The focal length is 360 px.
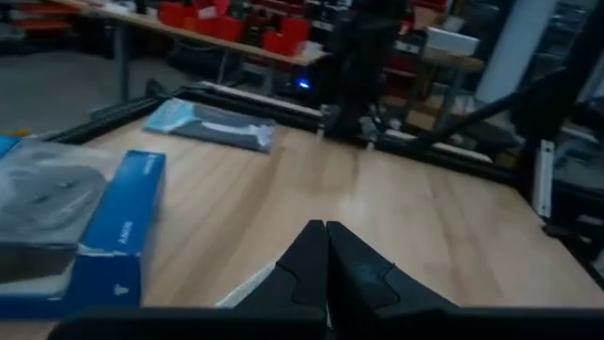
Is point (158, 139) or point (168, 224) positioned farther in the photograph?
point (158, 139)

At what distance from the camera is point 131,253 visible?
247mm

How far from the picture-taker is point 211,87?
2.991 ft

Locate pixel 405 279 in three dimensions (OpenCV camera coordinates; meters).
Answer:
(0.020, 0.022, 0.070)

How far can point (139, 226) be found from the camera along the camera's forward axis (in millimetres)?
272

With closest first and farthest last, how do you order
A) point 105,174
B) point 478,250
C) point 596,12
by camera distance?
point 105,174, point 478,250, point 596,12

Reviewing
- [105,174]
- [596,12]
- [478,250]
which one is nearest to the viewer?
[105,174]

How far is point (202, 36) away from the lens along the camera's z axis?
2596mm

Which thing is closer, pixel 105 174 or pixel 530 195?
pixel 105 174

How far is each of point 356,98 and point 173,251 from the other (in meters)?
0.517

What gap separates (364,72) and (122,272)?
0.578 metres

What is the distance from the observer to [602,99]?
0.797 metres

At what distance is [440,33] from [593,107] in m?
1.766

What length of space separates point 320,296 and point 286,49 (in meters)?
2.650

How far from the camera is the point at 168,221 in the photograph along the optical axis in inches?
15.64

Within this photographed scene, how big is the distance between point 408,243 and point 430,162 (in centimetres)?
37.6

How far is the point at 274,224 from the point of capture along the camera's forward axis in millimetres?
441

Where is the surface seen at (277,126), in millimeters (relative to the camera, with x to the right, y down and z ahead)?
(-55, -97, 805)

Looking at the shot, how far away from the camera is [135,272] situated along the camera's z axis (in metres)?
0.252

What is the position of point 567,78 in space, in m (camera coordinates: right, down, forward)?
(0.519, -0.178, 0.706)

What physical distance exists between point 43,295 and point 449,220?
528 millimetres

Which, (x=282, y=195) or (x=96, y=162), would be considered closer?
(x=96, y=162)

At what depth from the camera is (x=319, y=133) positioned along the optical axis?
0.803 meters
